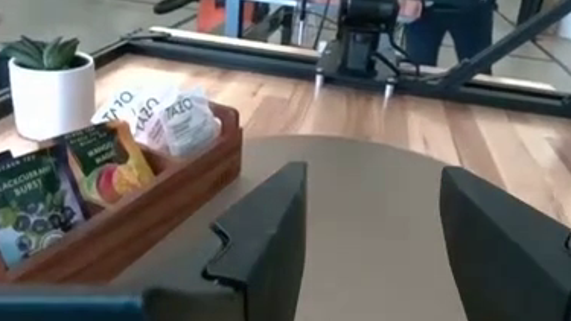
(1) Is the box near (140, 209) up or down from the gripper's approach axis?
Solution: Move down.
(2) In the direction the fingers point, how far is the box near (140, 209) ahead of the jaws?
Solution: 196 mm in the pointing direction.
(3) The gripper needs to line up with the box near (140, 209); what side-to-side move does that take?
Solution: Best guess: 148 mm left.
